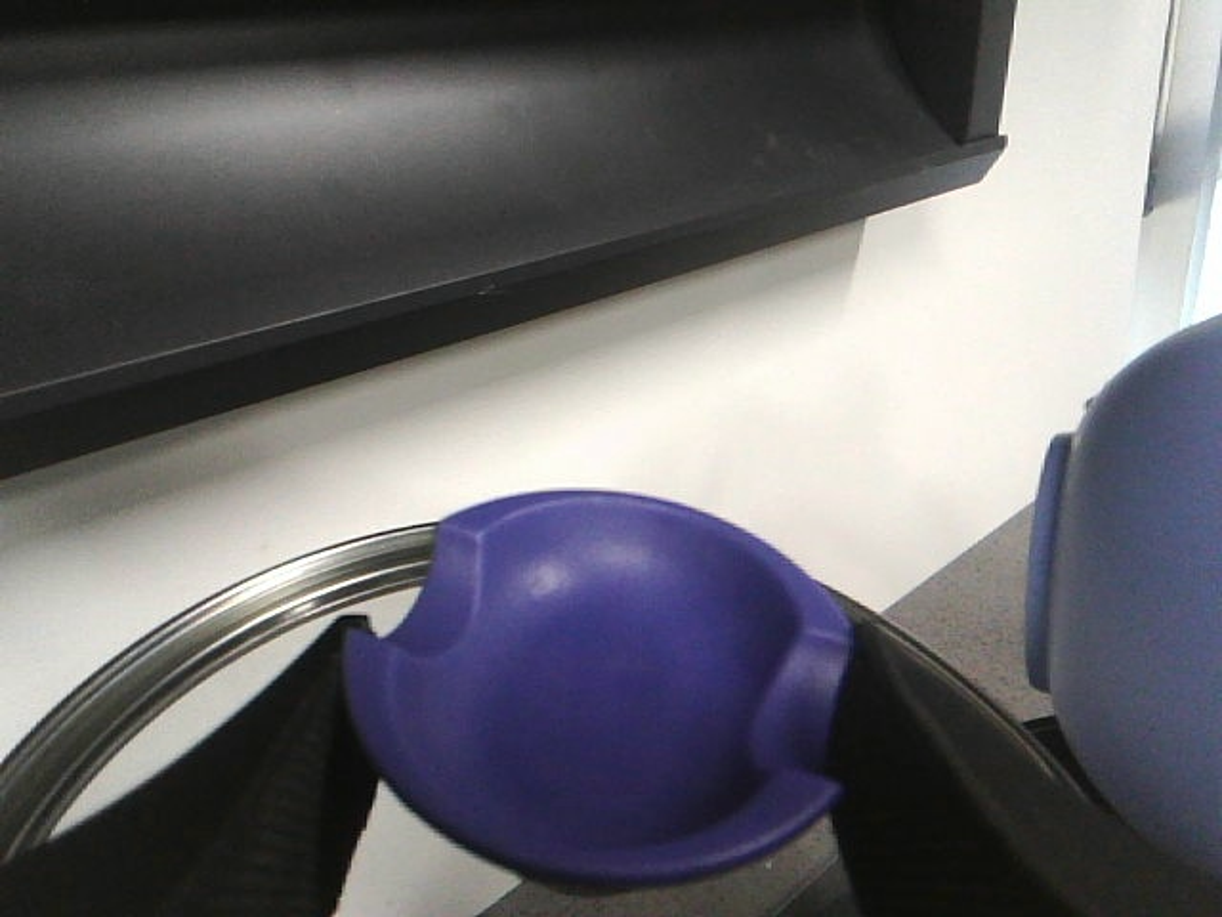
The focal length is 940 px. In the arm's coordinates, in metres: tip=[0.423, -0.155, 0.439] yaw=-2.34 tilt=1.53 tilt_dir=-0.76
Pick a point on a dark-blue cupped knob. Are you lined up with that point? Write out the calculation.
Dark-blue cupped knob: pixel (600, 696)
Where the gripper would land if lowered straight down: (608, 688)
Gap right in the picture ≈ -0.001 m
Gap up in the picture ≈ -0.006 m
Picture right, in the arm's axes = (cos(yaw), sin(yaw)) = (cos(-2.34), sin(-2.34)) = (-0.696, -0.718)
Picture up, in the arm's axes = (-sin(yaw), cos(yaw)) = (0.718, -0.696)
Move = gap right · picture right + gap up · picture up = -0.001 · (-0.696, -0.718) + (-0.006) · (0.718, -0.696) = (-0.004, 0.005) m
Goal = tip + move = (0.423, -0.155) + (-0.004, 0.005) = (0.419, -0.150) m
Length of the move = √((-0.004)² + 0.005²) = 0.006 m
Lined up (within 0.02 m)? 0.006 < 0.02, so yes
